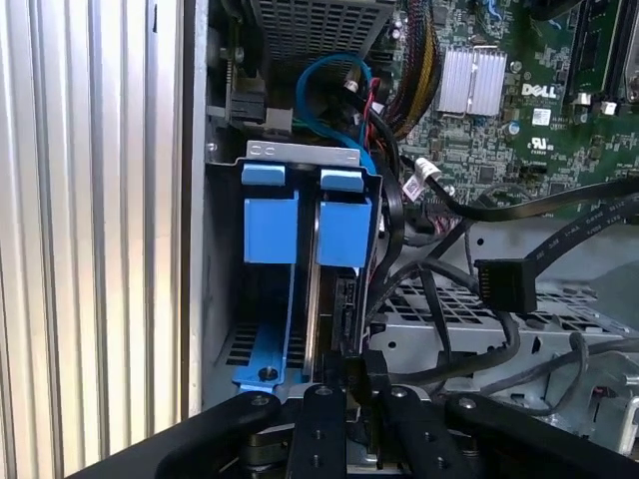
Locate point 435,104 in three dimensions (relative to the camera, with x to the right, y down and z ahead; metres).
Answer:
(0.082, -0.100, 0.280)

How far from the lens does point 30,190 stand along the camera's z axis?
29.5 cm

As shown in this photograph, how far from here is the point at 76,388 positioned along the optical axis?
0.328 metres

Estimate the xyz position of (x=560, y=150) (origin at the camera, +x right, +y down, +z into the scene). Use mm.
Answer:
(181, -71, 295)

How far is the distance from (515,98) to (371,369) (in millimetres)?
246

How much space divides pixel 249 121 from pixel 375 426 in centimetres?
12.9

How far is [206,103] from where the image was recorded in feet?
0.449

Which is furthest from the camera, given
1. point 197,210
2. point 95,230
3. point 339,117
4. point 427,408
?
point 95,230

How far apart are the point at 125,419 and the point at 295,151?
1.007ft

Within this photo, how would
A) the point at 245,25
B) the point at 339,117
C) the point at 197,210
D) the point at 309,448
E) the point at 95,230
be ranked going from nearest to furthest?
1. the point at 309,448
2. the point at 197,210
3. the point at 245,25
4. the point at 339,117
5. the point at 95,230

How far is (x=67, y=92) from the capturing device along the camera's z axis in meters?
0.286

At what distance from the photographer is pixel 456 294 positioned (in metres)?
0.299

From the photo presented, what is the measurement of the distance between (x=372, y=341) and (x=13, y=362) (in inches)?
11.71

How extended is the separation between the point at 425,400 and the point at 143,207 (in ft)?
0.868

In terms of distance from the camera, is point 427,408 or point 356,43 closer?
point 427,408

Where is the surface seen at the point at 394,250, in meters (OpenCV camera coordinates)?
(0.037, 0.004, 0.198)

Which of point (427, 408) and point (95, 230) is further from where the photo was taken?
point (95, 230)

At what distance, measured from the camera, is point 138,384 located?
33.1 centimetres

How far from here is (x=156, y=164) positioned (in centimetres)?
30.0

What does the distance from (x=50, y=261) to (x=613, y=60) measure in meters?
0.435

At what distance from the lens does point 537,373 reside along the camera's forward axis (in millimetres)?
226

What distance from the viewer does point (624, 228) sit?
32.3 cm
